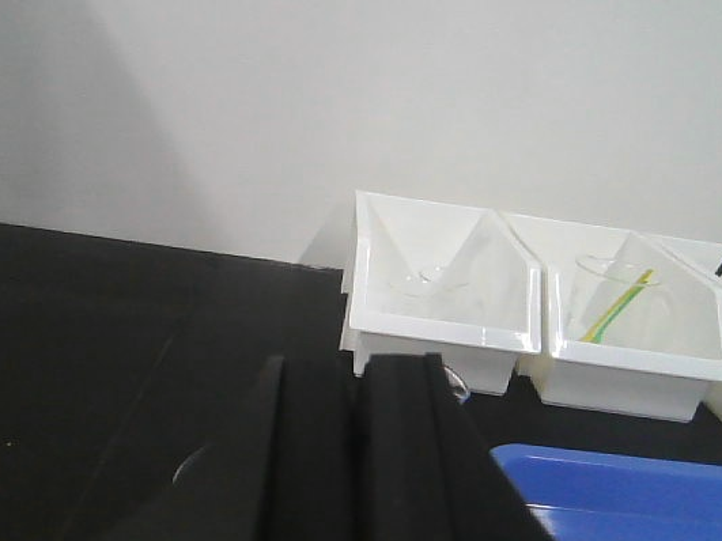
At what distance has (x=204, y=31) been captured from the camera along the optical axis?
72.1 centimetres

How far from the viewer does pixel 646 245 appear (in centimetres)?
70.1

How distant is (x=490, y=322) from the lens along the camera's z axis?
58.9 cm

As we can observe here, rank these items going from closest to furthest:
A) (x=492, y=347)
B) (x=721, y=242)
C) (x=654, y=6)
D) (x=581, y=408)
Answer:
1. (x=492, y=347)
2. (x=581, y=408)
3. (x=654, y=6)
4. (x=721, y=242)

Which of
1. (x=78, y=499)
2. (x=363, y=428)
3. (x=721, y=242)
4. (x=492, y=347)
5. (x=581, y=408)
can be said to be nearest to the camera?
(x=363, y=428)

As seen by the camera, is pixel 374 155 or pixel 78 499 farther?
pixel 374 155

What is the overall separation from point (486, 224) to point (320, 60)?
0.849 ft

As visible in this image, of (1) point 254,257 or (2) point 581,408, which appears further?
(1) point 254,257

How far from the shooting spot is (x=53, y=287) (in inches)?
25.09

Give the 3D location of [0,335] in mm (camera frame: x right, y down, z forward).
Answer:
(-291, 52, 541)

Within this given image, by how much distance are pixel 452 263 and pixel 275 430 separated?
653mm

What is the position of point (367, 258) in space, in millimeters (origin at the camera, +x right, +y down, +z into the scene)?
(5, -9, 543)

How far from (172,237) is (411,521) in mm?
761

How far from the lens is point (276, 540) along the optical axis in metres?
0.077

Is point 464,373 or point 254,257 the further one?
point 254,257

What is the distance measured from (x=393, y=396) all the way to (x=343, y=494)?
0.018m

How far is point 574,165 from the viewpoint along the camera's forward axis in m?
0.773

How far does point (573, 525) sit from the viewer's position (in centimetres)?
42.7

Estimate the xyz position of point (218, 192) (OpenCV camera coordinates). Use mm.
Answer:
(-169, -92, 780)

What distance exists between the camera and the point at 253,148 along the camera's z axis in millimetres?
763

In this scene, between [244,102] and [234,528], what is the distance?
719 mm

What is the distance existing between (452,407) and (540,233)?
66.1cm

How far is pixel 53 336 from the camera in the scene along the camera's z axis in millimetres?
552
